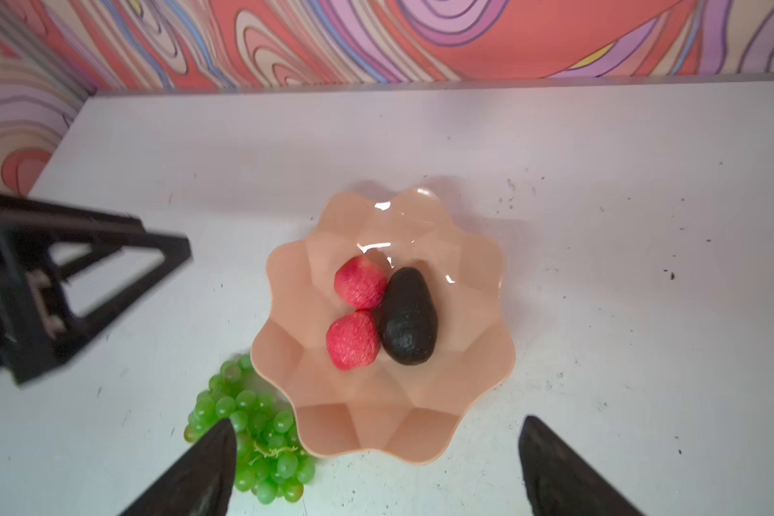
Side of the peach fruit bowl @ column 389, row 406 with respect to the end effector: left or right? -> Right
How far is the fingertip position from the avocado @ column 408, row 319 (m)? -> 0.207 m
Along the approach axis, how far is the peach fruit bowl @ column 389, row 406 ahead of the jaws (m)? -> 0.150 m
